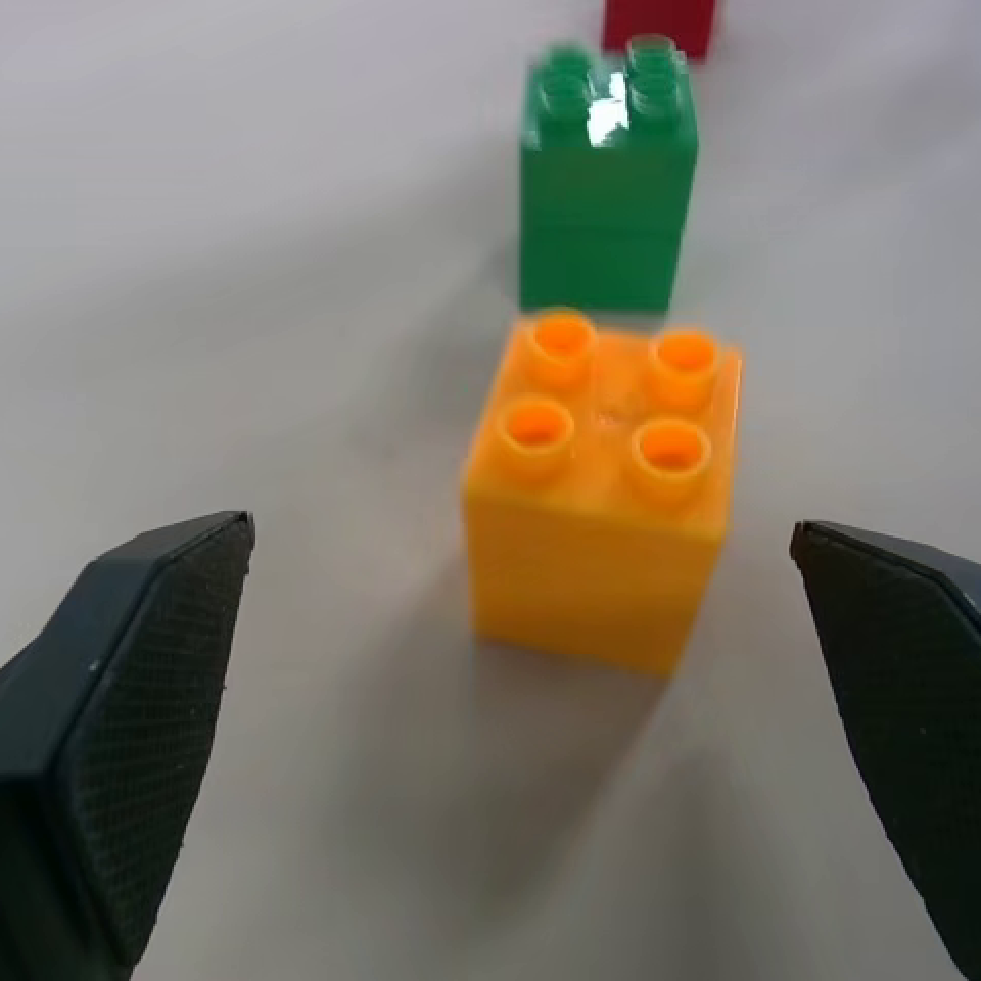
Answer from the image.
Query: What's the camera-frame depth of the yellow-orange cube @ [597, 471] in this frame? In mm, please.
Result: Its depth is about 107 mm.
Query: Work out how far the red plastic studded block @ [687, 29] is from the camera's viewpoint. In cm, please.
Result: I'd say 22.1 cm.
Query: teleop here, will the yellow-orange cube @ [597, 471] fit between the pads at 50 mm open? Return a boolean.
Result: true
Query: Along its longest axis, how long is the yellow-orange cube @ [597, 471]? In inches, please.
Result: Best guess, 1.9 in.
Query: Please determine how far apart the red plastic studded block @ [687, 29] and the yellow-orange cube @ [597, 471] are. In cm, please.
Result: About 17.6 cm.
